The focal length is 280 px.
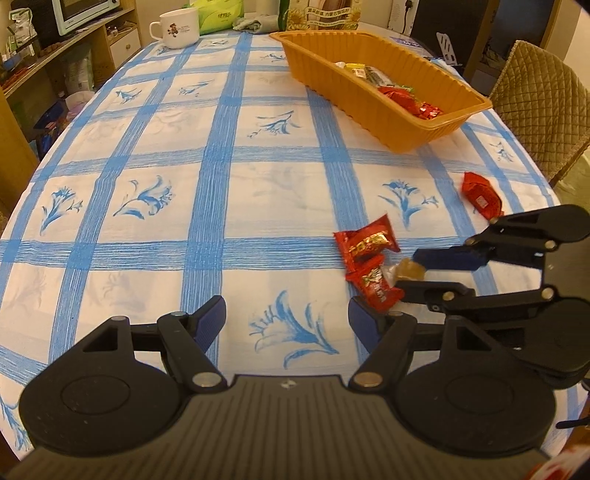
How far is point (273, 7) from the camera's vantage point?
0.57 metres

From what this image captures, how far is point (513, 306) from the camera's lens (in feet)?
0.33

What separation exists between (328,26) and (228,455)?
27.06 inches

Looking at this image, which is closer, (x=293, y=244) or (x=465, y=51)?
(x=293, y=244)

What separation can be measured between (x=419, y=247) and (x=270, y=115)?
8.75 inches

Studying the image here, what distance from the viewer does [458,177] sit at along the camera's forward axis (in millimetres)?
272

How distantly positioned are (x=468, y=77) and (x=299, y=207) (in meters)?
3.03

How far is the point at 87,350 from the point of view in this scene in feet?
0.21

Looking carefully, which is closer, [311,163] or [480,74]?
[311,163]

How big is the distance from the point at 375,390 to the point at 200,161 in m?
0.25

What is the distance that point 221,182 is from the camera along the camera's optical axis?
0.789ft

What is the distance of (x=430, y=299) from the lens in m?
0.15

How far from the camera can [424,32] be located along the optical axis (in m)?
0.74

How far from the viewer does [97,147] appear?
26.9cm

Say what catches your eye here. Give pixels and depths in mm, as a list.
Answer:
- orange tray (372, 107): 259 mm
- white mug (177, 27): 410 mm

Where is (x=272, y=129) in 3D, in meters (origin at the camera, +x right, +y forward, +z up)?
(-0.017, 0.290, 0.115)

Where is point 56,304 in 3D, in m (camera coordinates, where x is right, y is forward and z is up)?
(-0.192, 0.163, -0.059)

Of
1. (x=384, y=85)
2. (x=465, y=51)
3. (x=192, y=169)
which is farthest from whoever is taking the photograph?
(x=465, y=51)
